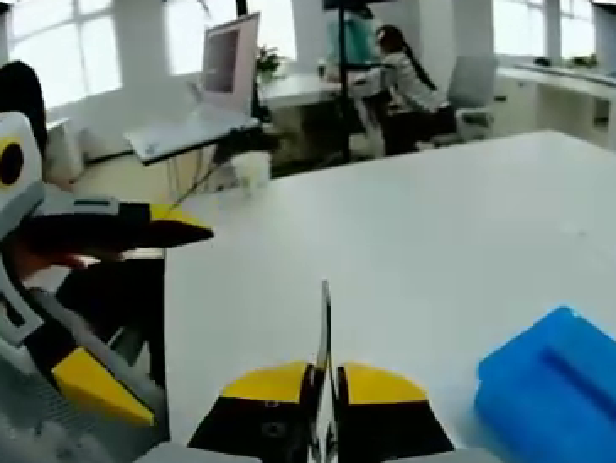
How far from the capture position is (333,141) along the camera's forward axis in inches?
106.23

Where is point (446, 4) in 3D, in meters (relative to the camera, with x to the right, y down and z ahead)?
(1.623, -2.627, 3.330)

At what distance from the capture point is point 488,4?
3.388m

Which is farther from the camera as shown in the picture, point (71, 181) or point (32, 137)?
point (71, 181)

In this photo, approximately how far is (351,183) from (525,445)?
1.874ft

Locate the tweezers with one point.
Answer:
[324, 377]

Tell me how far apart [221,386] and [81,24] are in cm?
478.2

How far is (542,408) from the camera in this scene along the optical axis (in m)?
0.226

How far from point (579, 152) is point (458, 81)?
1.733 m

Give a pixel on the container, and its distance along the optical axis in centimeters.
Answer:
(579,409), 21.0 centimeters

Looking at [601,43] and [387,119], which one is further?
[601,43]

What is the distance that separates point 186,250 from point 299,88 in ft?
6.702

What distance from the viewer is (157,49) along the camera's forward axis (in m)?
3.685

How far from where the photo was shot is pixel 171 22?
11.767ft

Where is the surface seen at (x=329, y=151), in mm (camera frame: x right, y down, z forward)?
(172, -629, 2759)

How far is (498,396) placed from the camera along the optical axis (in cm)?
21.6

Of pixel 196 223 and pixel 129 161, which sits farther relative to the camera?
pixel 129 161

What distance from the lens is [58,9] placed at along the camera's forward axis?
300.0 centimetres

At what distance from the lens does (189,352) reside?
342mm
